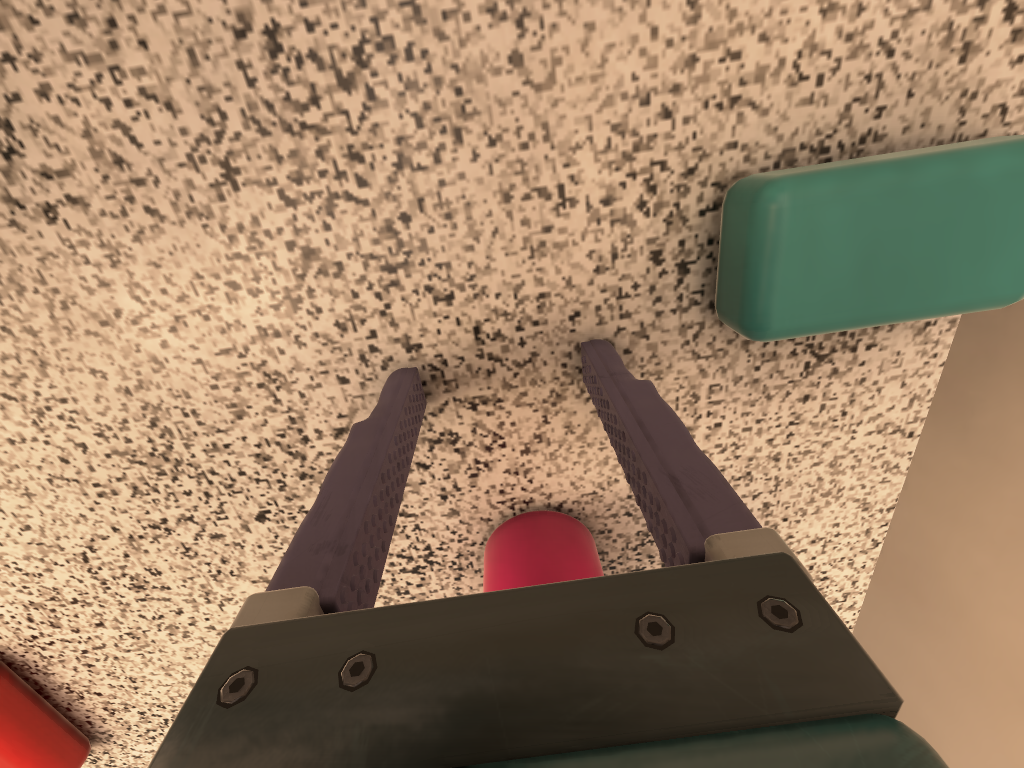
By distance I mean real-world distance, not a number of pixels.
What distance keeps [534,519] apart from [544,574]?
2.9 centimetres

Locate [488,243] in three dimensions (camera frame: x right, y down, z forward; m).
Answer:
(-0.008, -0.048, 0.147)

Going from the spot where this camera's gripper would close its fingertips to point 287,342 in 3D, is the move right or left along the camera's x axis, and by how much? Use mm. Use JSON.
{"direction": "left", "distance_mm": 79}

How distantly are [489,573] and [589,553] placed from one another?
4.4 centimetres

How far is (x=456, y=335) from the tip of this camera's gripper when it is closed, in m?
0.02

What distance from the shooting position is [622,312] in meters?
0.16

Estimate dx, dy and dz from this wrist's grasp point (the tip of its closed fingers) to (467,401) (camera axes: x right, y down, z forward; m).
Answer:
(-0.014, 0.011, 0.005)

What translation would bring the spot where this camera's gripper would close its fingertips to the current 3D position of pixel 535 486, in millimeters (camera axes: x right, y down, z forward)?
(15, 50, 26)

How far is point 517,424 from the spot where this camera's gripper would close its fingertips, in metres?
0.03

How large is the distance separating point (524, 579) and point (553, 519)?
3.3 cm

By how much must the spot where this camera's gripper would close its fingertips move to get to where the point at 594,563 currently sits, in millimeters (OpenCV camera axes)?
(39, 80, 13)

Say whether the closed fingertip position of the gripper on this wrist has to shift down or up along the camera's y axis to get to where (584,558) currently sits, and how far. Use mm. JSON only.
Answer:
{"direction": "down", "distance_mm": 76}

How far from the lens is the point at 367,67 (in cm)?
12.4

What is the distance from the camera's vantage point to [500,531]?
19.5 cm

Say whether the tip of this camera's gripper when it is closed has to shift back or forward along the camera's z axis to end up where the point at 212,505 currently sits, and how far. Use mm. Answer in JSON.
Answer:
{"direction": "forward", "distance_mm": 24}

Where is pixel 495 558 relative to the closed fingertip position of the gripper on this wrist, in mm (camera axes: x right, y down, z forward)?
(-3, 79, 17)

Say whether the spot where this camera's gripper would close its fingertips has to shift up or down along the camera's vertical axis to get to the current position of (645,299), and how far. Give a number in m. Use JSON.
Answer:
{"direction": "up", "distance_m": 0.027}

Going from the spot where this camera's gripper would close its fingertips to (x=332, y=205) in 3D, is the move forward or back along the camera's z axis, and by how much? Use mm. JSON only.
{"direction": "back", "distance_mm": 29}

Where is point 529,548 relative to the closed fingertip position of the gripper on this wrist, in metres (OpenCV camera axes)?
(0.011, 0.072, 0.010)

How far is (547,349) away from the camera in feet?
0.54
